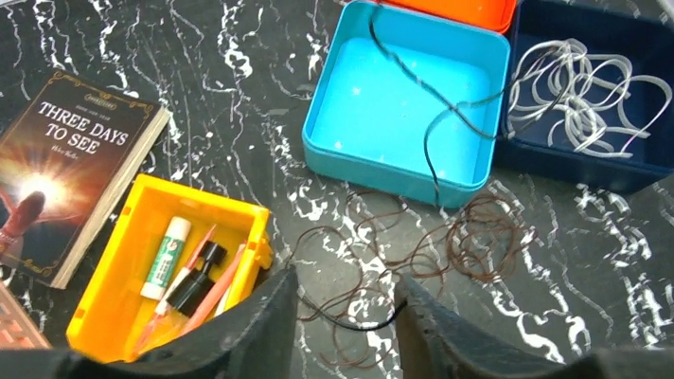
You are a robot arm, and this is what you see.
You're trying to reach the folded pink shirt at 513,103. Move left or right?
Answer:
No folded pink shirt visible.
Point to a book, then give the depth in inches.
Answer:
50,171, 16.4 inches
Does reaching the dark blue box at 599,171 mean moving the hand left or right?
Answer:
Right.
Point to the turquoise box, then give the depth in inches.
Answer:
391,175, 15.8 inches
